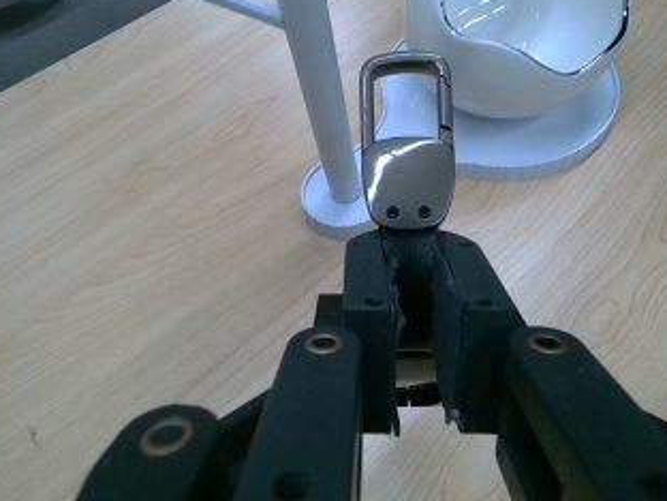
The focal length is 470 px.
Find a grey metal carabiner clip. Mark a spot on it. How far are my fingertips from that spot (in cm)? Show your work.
Where the fingertips would meet: at (401, 275), depth ≈ 11.4 cm
Grey metal carabiner clip: at (407, 163), depth ≈ 10.8 cm
Forward = object depth − fingertip depth = 10.8 − 11.4 = -0.6 cm
Right of the fingertips ≈ 0.1 cm
Down from the fingertips ≈ -2.6 cm
Straight-line distance = √(forward² + right² + down²) = √((-0.6)² + 0.1² + (-2.6)²) = 2.7 cm
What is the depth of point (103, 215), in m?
0.322
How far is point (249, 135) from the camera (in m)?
0.347
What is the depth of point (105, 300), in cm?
28.8
